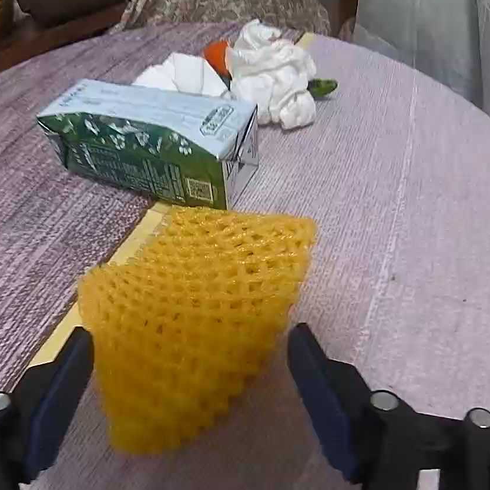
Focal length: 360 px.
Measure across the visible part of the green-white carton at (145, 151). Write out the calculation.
Physical span ~ 5.6 cm
Edges: (140, 192), (154, 87)
Span in pixels = sqrt((154 - 140)**2 + (192 - 87)**2) = 106 px
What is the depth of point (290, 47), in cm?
19.8
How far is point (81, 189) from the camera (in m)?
0.213
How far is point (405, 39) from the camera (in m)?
0.520
